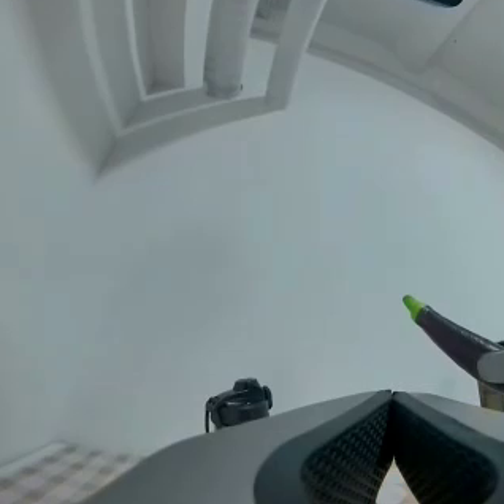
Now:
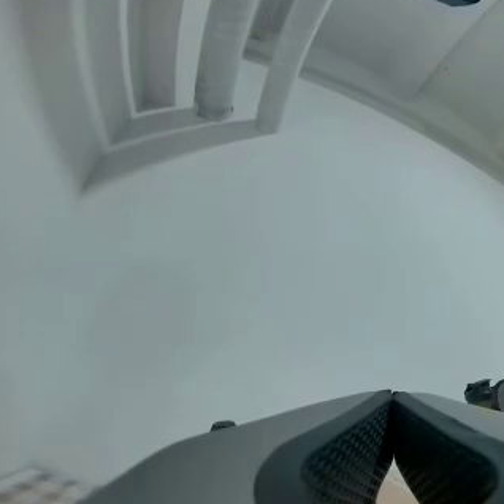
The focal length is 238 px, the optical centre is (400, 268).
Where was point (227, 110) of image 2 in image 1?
[236, 88]
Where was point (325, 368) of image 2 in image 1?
[340, 334]
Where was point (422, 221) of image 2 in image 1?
[432, 194]
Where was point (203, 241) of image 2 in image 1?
[220, 216]
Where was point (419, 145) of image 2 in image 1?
[429, 118]
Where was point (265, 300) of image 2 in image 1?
[281, 270]
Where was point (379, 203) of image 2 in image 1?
[390, 176]
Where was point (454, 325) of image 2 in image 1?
[463, 296]
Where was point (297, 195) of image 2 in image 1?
[309, 169]
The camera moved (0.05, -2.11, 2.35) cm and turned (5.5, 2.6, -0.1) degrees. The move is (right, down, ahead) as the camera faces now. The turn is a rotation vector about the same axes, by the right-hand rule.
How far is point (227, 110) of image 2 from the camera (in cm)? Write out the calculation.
Same point in image 1: (236, 88)
Lens distortion: too large to triangulate
Depth by eye ≈ 66.7 cm
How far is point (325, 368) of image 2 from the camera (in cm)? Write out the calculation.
Same point in image 1: (340, 334)
Lens distortion: too large to triangulate
Depth by eye ≈ 59.6 cm
